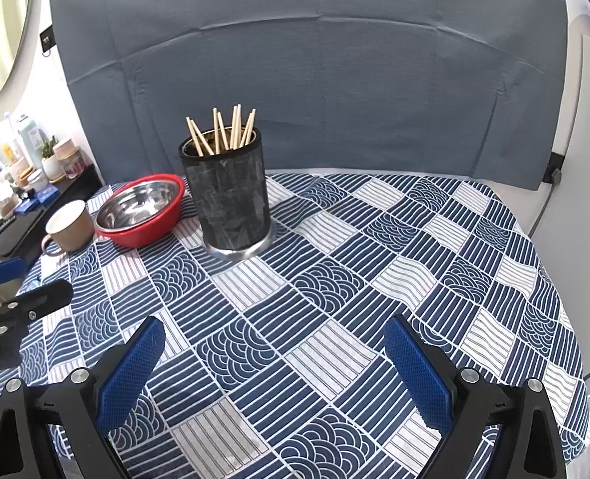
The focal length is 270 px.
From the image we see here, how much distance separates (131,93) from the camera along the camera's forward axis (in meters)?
0.439

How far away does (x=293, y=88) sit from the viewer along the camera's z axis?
439 mm

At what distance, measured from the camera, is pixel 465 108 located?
42.0cm

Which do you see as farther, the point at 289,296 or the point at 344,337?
the point at 289,296

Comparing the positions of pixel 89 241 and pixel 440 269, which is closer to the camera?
pixel 440 269

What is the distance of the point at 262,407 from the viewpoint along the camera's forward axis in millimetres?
235

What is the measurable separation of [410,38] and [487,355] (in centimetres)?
49.7

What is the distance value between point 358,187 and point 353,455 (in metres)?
0.445

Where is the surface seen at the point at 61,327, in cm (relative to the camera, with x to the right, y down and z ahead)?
(-35.3, 13.6, 28.6)

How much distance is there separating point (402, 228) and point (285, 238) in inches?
7.59

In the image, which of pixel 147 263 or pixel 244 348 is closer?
pixel 244 348

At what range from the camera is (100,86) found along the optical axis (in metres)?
0.417

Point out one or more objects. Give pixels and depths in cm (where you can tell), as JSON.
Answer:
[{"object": "red bowl", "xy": [140, 212]}, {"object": "black cylindrical holder", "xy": [230, 203], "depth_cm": 33.0}, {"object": "beige mug", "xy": [69, 225], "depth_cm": 36.9}, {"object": "cloth", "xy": [360, 301], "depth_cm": 32.8}]

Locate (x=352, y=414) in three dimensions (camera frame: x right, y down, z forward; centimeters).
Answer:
(6.0, 17.2, 22.6)

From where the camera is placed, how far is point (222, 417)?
22.5 cm

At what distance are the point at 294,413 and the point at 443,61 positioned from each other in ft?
1.906

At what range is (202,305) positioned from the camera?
0.328 metres

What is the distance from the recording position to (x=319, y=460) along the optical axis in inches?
7.58
